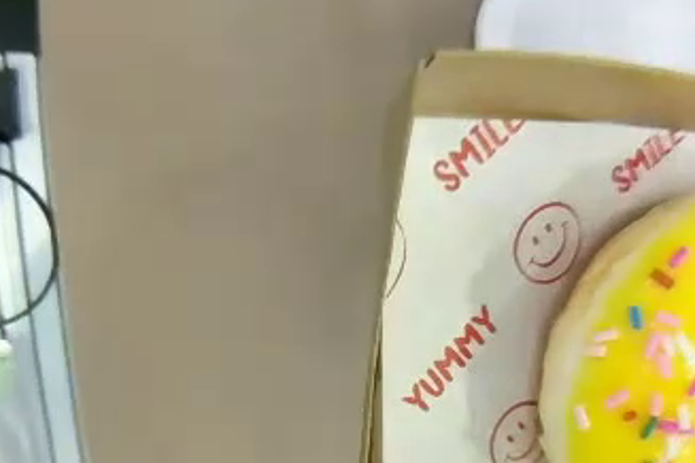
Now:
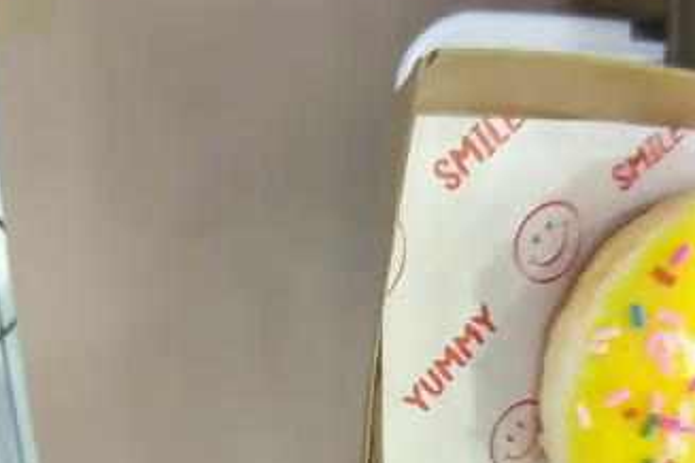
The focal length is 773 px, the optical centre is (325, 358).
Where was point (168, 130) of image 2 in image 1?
[232, 77]
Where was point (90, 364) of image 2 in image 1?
[142, 327]
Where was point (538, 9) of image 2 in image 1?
out of view
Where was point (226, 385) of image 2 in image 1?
[288, 346]
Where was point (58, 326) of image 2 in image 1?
[107, 287]
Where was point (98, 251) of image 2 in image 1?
[153, 206]
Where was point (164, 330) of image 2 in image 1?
[224, 288]
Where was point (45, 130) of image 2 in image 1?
[97, 79]
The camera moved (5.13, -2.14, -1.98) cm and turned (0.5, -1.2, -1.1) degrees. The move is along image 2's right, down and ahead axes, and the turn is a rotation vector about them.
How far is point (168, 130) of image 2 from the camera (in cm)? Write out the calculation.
Same point in image 1: (232, 77)
Lens distortion: too large to triangulate
Estimated depth ≈ 44.0 cm
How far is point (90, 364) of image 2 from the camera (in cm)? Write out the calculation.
Same point in image 1: (142, 327)
Lens distortion: too large to triangulate
Estimated depth ≈ 50.0 cm
